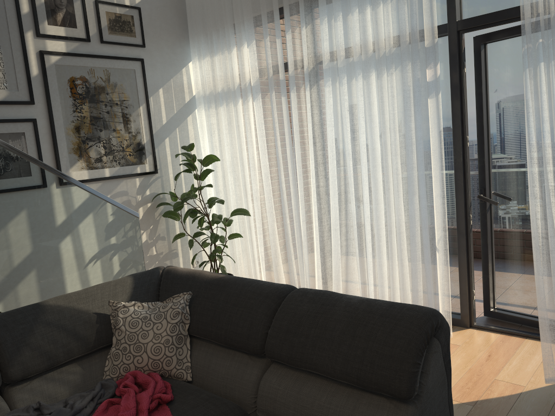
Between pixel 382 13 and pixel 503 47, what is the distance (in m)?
0.81

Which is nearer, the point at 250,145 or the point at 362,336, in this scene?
the point at 362,336

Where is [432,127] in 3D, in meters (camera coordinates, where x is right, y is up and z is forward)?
(0.98, 0.51, 3.03)

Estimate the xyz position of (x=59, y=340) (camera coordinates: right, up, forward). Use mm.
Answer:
(-948, -577, 2093)

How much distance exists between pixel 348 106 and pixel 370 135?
0.26m

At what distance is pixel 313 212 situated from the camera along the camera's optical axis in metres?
3.75

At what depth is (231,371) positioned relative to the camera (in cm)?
204

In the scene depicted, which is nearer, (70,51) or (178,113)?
(70,51)

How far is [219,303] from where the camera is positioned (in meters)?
2.20

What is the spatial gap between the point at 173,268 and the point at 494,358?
1961 mm

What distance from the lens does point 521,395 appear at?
2458 mm

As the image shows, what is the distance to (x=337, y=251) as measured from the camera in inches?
145

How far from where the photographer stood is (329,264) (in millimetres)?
3802

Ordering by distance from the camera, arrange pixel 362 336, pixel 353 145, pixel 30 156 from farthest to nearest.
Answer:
pixel 353 145, pixel 30 156, pixel 362 336

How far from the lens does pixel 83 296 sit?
7.59ft

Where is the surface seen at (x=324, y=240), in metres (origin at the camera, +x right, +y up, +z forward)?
(0.37, -0.25, 3.75)

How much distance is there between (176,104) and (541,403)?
3573mm

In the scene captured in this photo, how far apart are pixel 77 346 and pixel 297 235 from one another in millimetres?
2093

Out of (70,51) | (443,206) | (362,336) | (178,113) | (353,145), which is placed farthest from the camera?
(178,113)

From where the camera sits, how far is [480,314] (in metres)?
3.57

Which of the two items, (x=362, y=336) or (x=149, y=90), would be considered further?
(x=149, y=90)

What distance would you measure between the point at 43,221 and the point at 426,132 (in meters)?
2.32

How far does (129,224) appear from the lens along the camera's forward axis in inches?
109
